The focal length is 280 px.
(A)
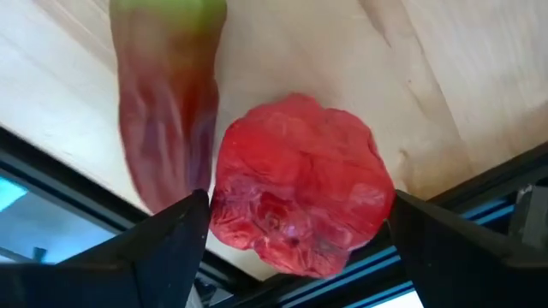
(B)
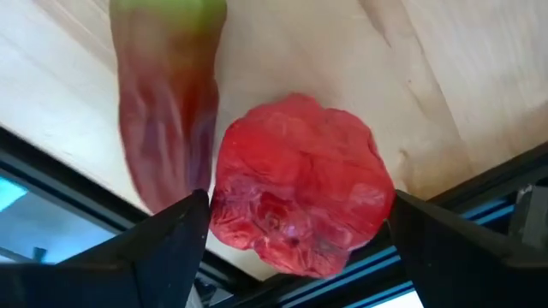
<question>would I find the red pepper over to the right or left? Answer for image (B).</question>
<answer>Left</answer>
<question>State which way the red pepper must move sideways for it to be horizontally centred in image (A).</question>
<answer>Right</answer>
